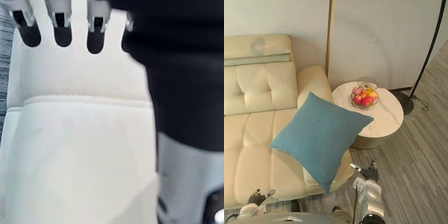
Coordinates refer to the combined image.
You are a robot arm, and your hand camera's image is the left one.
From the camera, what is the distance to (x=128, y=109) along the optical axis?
10.98 inches

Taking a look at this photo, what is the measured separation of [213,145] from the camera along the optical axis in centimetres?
5.6

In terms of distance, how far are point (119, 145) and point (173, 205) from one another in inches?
7.66

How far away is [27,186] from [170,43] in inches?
9.78

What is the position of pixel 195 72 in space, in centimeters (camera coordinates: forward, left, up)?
(4.6, -1.6, 0.8)

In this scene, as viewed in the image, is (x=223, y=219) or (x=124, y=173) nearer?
(x=223, y=219)

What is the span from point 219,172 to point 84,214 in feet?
0.702

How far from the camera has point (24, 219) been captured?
0.244 metres

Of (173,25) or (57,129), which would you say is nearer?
(173,25)

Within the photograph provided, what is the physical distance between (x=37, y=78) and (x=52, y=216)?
15.4 centimetres

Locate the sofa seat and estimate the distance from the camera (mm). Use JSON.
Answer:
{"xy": [75, 167], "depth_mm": 247}

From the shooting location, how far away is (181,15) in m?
0.043

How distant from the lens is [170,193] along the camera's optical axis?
73 mm

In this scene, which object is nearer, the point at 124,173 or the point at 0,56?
the point at 124,173

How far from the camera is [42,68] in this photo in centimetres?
26.4

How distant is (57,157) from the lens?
0.246 m

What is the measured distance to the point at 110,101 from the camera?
0.268 m

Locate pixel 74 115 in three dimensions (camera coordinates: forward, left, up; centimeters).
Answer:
(25.4, 4.4, -0.4)
